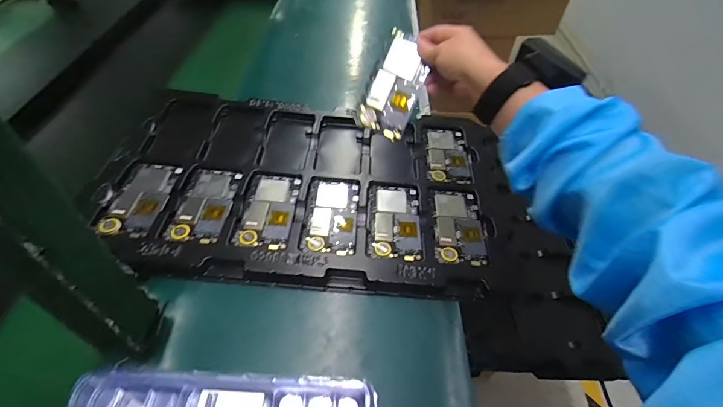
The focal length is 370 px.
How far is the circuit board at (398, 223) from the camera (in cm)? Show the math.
Endpoints: (394, 186), (394, 258)
Physical size ~ 9.6 cm
Size in the image = 258 - 186 = 72 px
Depth = focal length * physical size / size in the image = 370 * 9.6 / 72 = 49.3 cm
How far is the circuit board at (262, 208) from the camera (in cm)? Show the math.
Endpoints: (275, 175), (257, 246)
Physical size ~ 9.7 cm
Size in the image = sqrt((275 - 257)**2 + (246 - 175)**2) = 73 px
Depth = focal length * physical size / size in the image = 370 * 9.7 / 73 = 49.2 cm
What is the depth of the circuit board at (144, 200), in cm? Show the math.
Endpoints: (96, 232), (182, 169)
Physical size ~ 13.8 cm
Size in the image = sqrt((182 - 96)**2 + (232 - 169)**2) = 107 px
Depth = focal length * physical size / size in the image = 370 * 13.8 / 107 = 47.7 cm
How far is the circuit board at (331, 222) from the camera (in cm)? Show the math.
Endpoints: (337, 180), (337, 255)
Physical size ~ 10.0 cm
Size in the image = 255 - 180 = 75 px
Depth = focal length * physical size / size in the image = 370 * 10.0 / 75 = 49.3 cm
